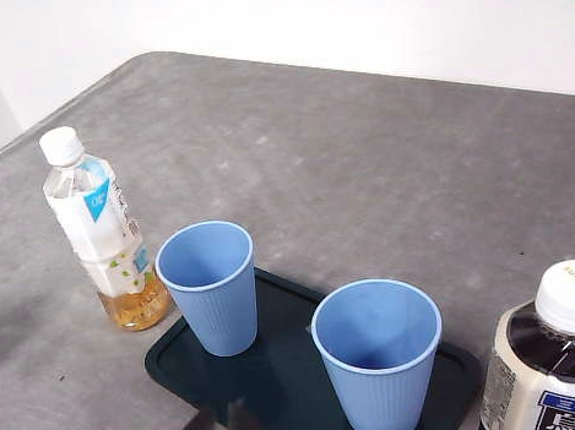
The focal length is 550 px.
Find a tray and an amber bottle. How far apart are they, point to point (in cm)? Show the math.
Tray: pixel (294, 391), depth ≈ 47.0 cm
Amber bottle: pixel (103, 233), depth ≈ 48.3 cm
Offset across the image ≈ 21.4 cm
Depth offset = 48.3 - 47.0 = 1.3 cm
Distance = sqrt(offset across the image^2 + depth offset^2) = sqrt(21.4^2 + 1.3^2) = 21.4 cm
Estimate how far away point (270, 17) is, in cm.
85.8
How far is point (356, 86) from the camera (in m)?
0.80
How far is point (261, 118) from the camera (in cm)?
79.5
